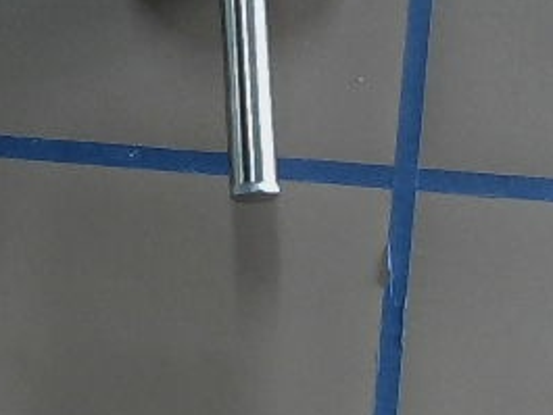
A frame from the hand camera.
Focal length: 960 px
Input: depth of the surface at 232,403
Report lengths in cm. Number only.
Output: 40.5
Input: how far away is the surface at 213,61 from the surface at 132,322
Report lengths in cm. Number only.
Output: 11.7
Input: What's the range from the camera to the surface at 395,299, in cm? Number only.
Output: 40.4
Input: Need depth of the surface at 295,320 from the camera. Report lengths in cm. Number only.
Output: 40.7
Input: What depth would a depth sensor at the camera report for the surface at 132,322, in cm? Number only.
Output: 41.1
